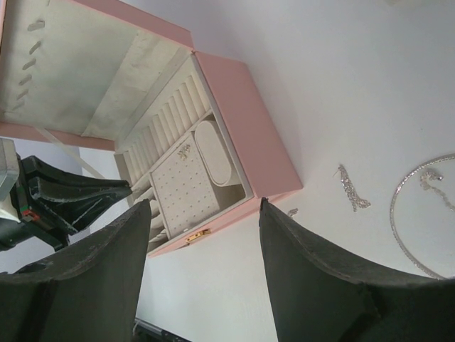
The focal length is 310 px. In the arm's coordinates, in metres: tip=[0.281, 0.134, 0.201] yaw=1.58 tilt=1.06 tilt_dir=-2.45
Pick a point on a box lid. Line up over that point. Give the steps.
Box lid: at (86, 51)
Going straight down, the gripper lands at: (366, 169)
Gap right in the picture: about -0.216 m
Gap up in the picture: about 0.114 m
Picture right, in the arm's axes = (cos(yaw), sin(yaw)) = (cos(1.58), sin(1.58)) = (-0.009, 1.000)
Picture up, in the arm's axes = (-sin(yaw), cos(yaw)) = (-1.000, -0.009)
Move = gap right * picture right + gap up * picture up = -0.216 * (-0.009, 1.000) + 0.114 * (-1.000, -0.009) = (-0.112, -0.217) m
Target = tip + move = (0.281, 0.134) + (-0.112, -0.217) = (0.169, -0.083) m
Distance to move = sqrt((-0.112)^2 + (-0.217)^2) = 0.244 m
Already lined up (within 0.02 m)? 0.244 >= 0.02, so no
